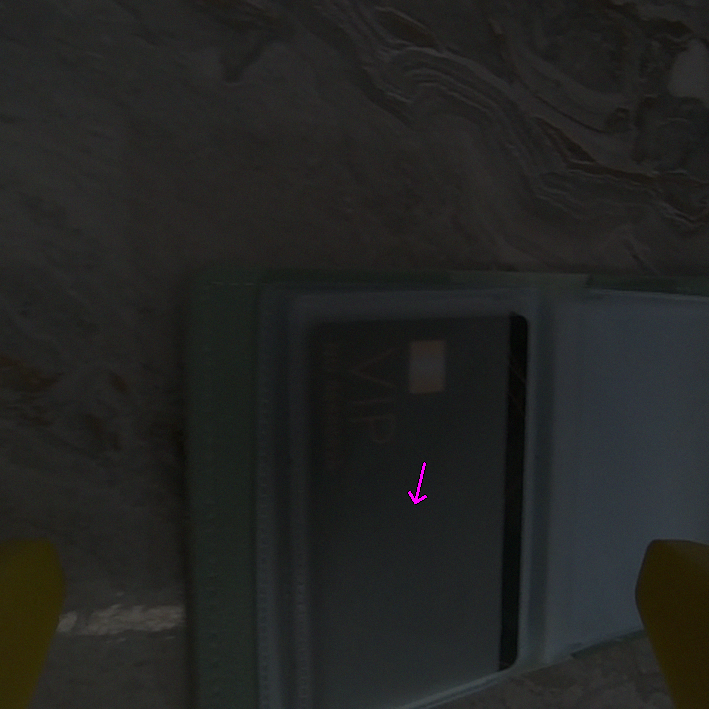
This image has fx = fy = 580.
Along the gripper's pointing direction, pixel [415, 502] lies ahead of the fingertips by 0.031 metres.
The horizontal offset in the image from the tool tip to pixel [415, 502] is 0.015 metres to the right.
